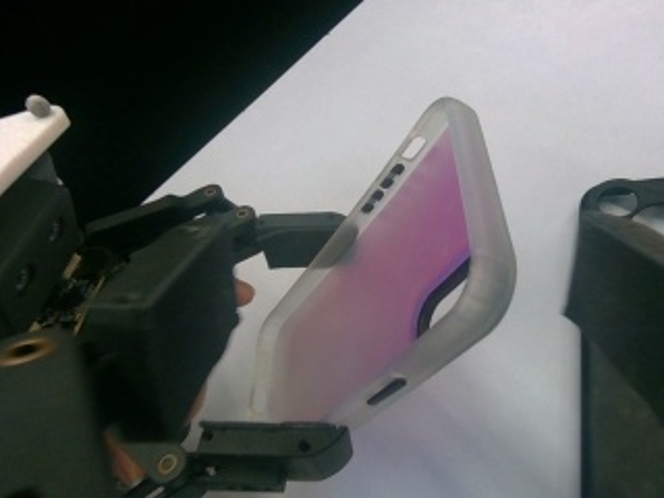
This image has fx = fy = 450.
- What's the straight distance from pixel 463,463 over to pixel 526,23? (Unit: cm)
= 32.2
- Please report the distance between the lens and pixel 40,129. (Unit: cm)
= 13.5
- How far away does pixel 65,347 sit from the point where this was shot? (Unit: cm)
= 6.9
- closer one? pixel 613,424 / pixel 362,343
= pixel 362,343
- If I'm looking through this camera, how far away is pixel 405,63? (Unit: cm)
= 39.0
- Which object has the greater depth, pixel 463,463 or pixel 526,23?
= pixel 526,23
